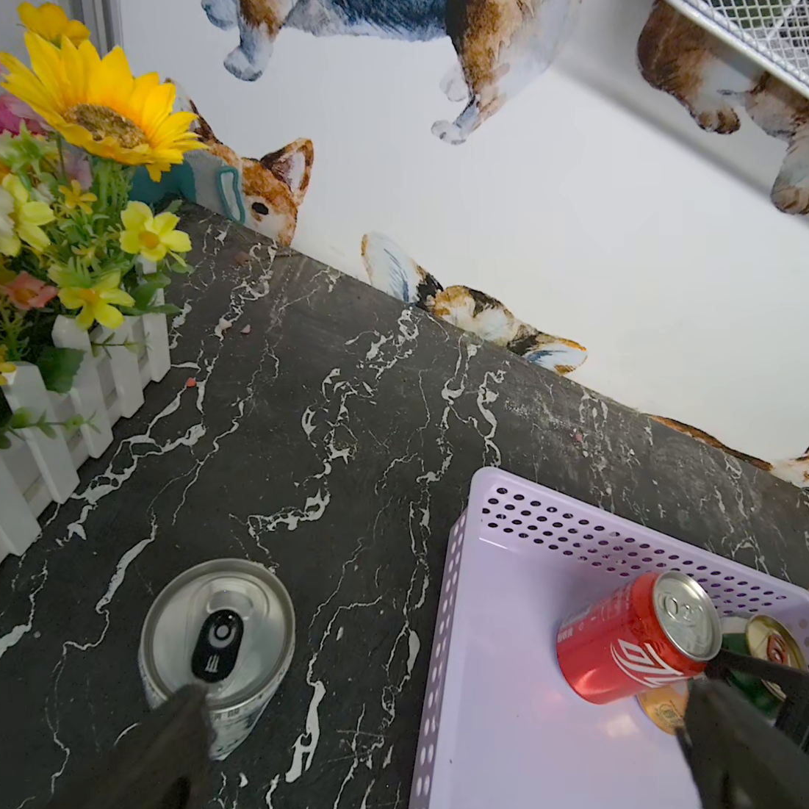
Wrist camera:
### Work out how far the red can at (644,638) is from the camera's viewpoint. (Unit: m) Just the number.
0.321

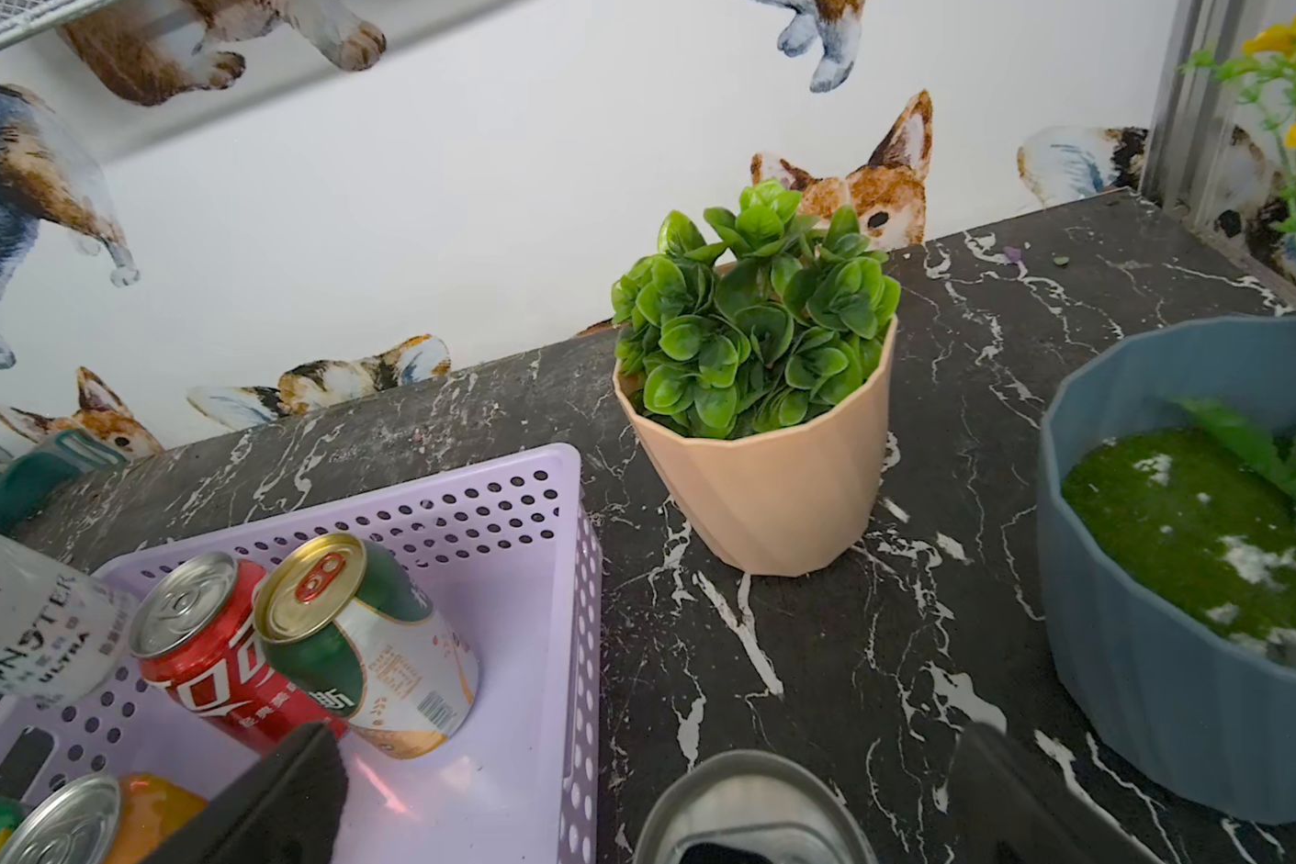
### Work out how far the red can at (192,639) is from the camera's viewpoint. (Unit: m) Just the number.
0.289

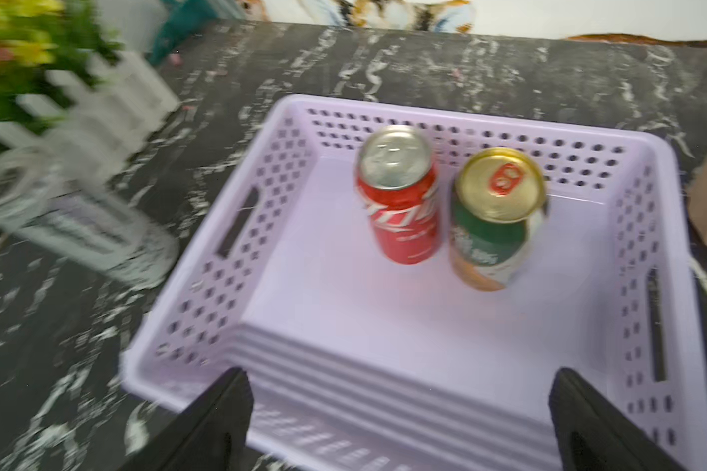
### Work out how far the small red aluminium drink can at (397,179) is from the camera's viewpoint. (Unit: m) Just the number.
0.232

